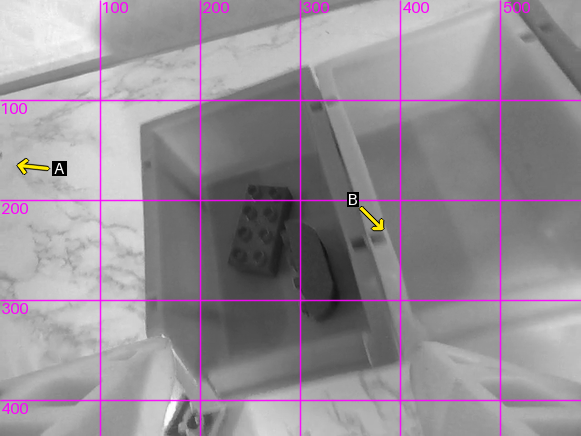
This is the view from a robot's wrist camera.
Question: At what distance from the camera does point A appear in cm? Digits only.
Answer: 37.1

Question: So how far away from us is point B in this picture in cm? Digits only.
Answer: 17.2

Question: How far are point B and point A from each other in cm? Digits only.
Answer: 38.9

